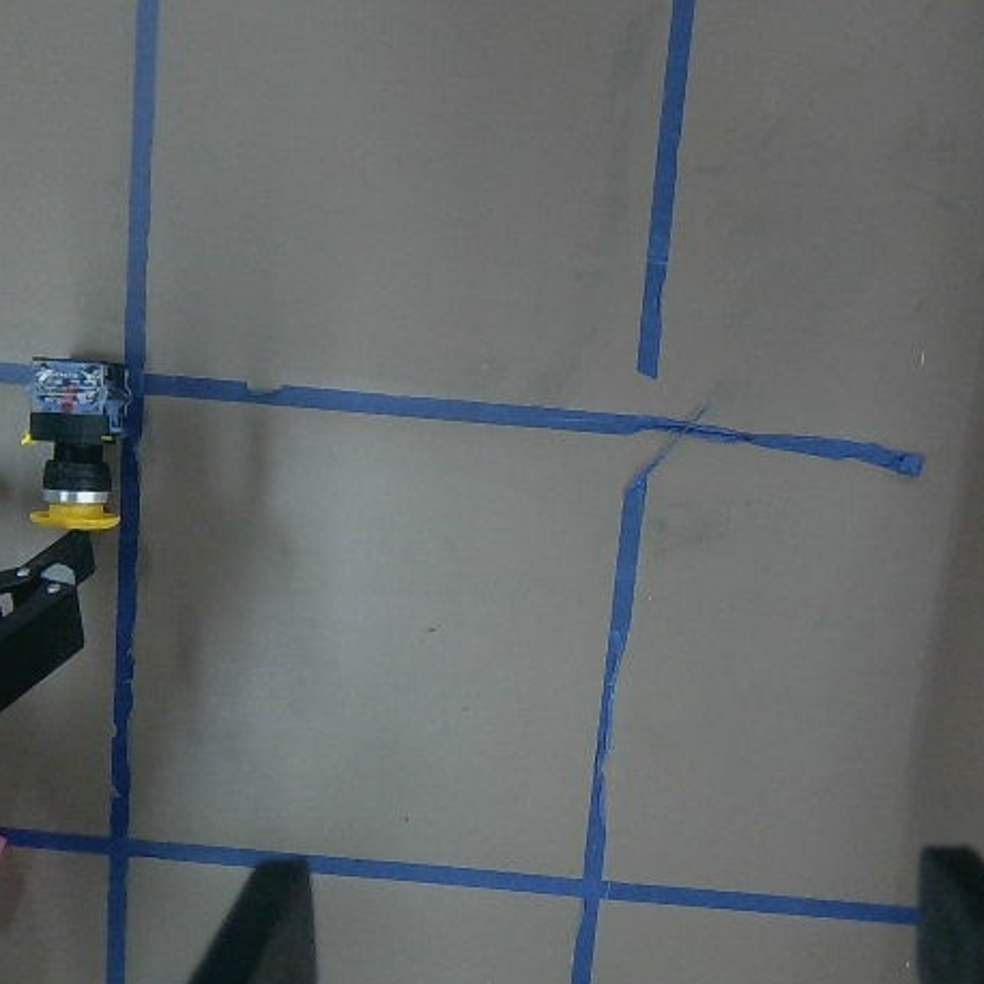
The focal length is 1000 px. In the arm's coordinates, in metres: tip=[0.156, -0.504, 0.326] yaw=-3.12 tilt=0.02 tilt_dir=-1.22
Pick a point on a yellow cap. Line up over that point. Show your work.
Yellow cap: pixel (65, 514)
Going straight down, the gripper lands at: (570, 579)
Error right in the image ~ -0.229 m
Error up in the image ~ 0.038 m
Image right, in the arm's axes = (cos(yaw), sin(yaw)) = (cos(-3.12), sin(-3.12)) = (-1.000, -0.022)
Image up, in the arm's axes = (-sin(yaw), cos(yaw)) = (0.022, -1.000)
Move = error right * image right + error up * image up = -0.229 * (-1.000, -0.022) + 0.038 * (0.022, -1.000) = (0.230, -0.033) m
New position = tip + move = (0.156, -0.504) + (0.230, -0.033) = (0.386, -0.537) m
Length of the move = sqrt(0.230**2 + (-0.033)**2) = 0.232 m
Lined up already (within 0.02 m)? 0.232 >= 0.02, so no
